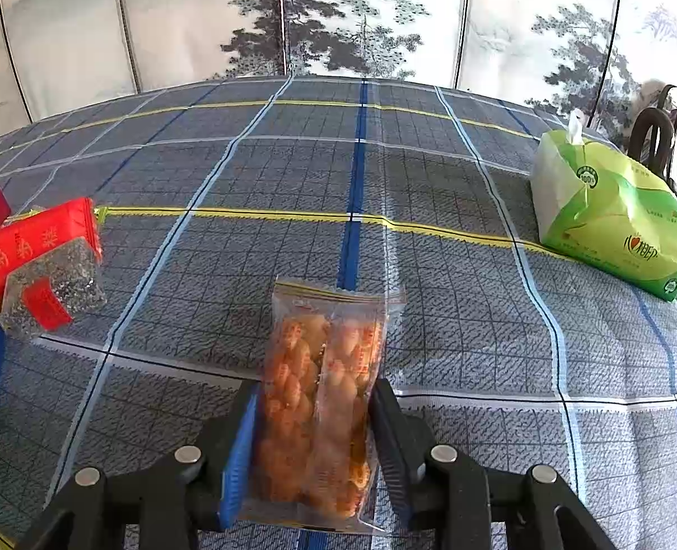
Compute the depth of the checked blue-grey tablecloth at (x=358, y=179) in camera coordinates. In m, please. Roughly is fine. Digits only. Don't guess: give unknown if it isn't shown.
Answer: 0.23
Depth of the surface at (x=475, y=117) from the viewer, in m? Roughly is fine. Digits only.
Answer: 0.36
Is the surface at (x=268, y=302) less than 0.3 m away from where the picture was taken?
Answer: yes
